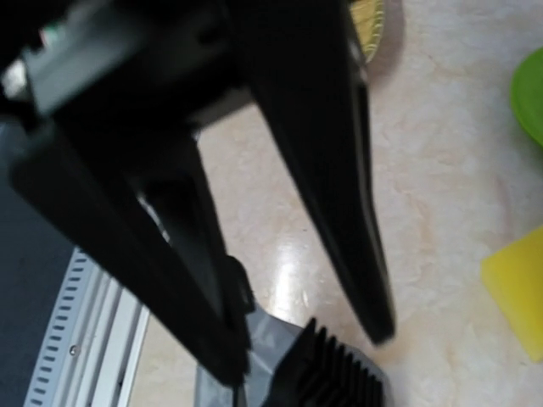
depth order the spot at pixel (314, 303) vs the spot at pixel (503, 340) - farther = The spot at pixel (314, 303).
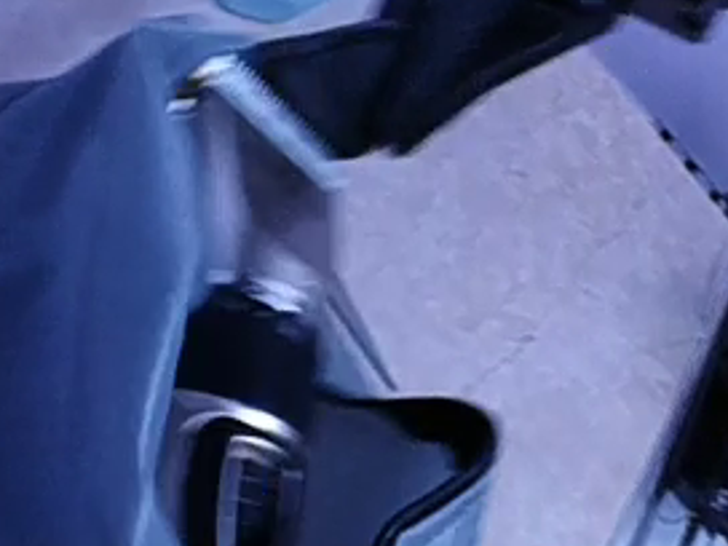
depth order the spot at pixel (726, 183) vs the spot at pixel (606, 405) - farther = The spot at pixel (726, 183).
